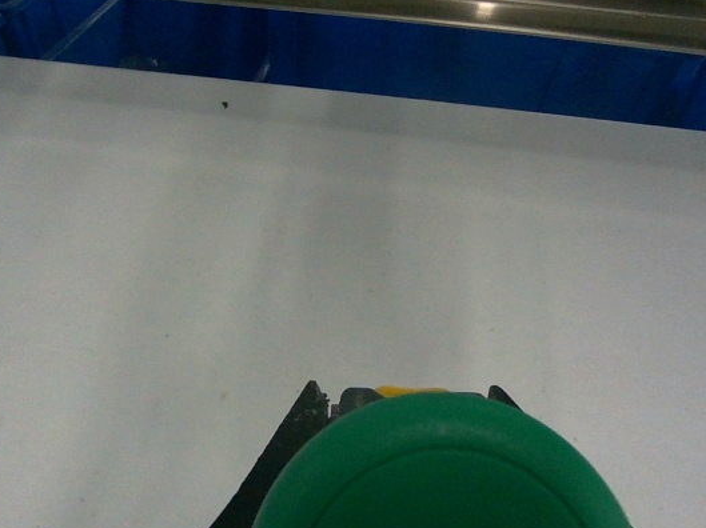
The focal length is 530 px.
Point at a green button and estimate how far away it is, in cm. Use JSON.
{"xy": [445, 503], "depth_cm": 6.1}
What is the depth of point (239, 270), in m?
0.286
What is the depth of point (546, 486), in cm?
6.2
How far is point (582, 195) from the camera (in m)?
0.319
